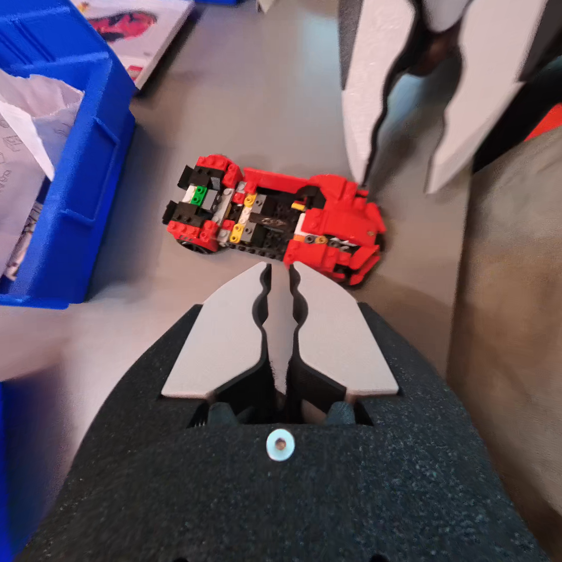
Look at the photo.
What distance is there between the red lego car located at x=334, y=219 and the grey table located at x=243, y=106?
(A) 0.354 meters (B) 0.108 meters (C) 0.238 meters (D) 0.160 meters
D
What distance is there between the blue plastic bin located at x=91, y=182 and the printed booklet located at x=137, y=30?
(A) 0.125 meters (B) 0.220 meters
B
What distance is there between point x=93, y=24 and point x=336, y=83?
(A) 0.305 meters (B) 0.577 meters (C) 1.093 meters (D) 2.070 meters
A
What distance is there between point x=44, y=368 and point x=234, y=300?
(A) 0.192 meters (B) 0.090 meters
A
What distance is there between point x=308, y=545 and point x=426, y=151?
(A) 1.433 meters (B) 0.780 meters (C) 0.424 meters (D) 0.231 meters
D
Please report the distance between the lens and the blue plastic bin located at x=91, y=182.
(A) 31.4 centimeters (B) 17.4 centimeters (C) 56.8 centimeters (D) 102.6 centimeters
B
